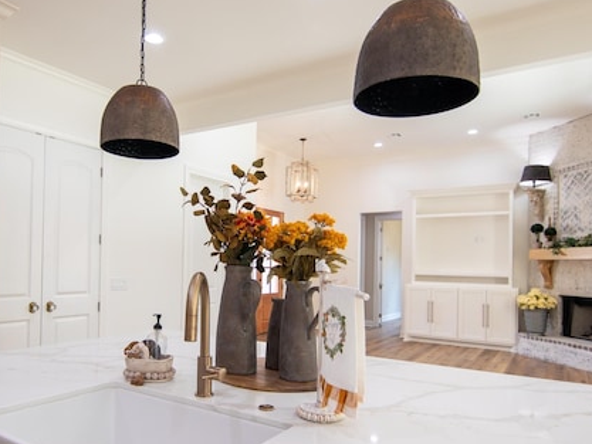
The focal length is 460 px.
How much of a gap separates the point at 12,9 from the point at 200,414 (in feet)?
9.12

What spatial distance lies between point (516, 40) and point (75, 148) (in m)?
3.29

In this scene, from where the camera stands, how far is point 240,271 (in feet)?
4.95

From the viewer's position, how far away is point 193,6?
2.83m

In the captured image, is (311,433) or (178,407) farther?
(178,407)

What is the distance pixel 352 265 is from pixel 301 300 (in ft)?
22.8

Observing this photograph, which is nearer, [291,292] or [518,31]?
[291,292]

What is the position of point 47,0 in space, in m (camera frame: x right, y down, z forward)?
(-1.49, -1.33, 2.68)

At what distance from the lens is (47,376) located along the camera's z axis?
1411 millimetres

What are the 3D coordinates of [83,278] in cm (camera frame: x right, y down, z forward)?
(-180, 48, 367)

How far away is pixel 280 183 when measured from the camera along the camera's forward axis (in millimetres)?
7928

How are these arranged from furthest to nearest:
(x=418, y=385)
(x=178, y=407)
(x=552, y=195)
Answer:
1. (x=552, y=195)
2. (x=418, y=385)
3. (x=178, y=407)

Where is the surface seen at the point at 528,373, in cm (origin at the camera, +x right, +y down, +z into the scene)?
(260, 174, 551)

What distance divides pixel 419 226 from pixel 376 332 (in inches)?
77.9

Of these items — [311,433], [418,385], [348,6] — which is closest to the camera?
[311,433]

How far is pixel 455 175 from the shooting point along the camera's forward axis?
7.75m

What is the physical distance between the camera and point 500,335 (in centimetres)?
696

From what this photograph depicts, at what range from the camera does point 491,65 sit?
3.28 meters

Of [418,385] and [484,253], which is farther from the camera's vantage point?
[484,253]

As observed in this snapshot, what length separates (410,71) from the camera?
3.56ft

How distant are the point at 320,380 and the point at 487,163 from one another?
280 inches

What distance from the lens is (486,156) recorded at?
7.56m

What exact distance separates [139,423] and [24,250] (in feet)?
8.23
